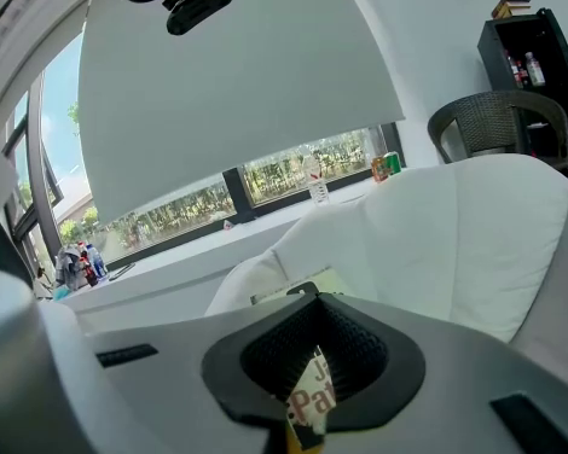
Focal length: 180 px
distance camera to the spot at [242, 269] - 443 millimeters
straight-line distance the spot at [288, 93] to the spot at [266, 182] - 473 millimeters
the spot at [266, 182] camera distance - 993 millimeters
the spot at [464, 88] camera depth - 504 millimeters
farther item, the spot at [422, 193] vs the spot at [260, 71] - the spot at [260, 71]
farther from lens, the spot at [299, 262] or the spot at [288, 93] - the spot at [288, 93]
